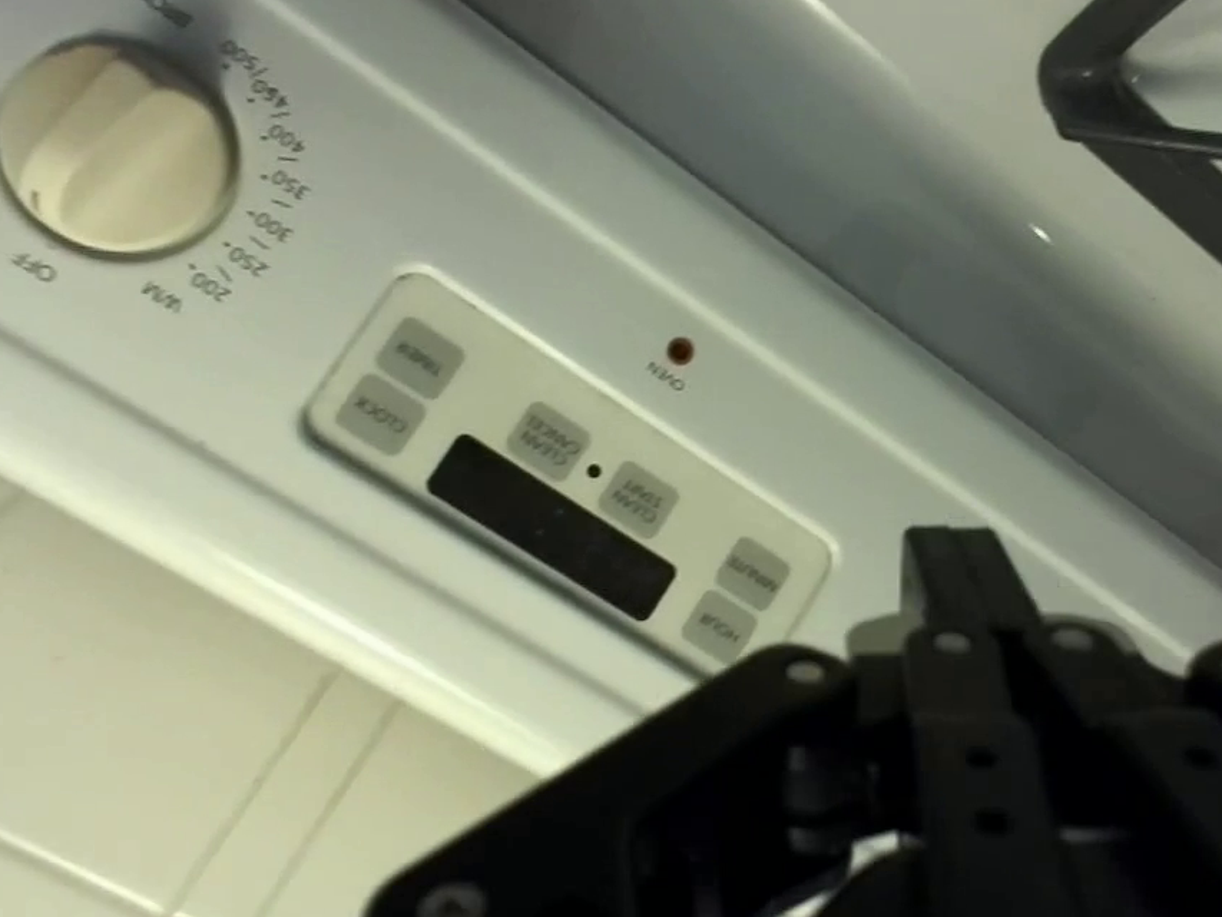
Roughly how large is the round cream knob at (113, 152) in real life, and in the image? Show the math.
True span ≈ 5.0 cm
Endpoints: (54, 237), (175, 64)
Span in the image = √((175 - 54)² + (237 - 64)²) = 211 px
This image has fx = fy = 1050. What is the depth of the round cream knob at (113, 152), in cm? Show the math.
Depth = focal length × true span / span in the image = 1050 × 5.0 / 211 = 24.9 cm
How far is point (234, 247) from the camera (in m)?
0.263
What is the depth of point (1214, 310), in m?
0.399
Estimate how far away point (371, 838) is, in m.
0.343
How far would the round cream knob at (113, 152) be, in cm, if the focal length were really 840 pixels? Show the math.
Depth = focal length × true span / span in the image = 840 × 5.0 / 211 = 19.9 cm
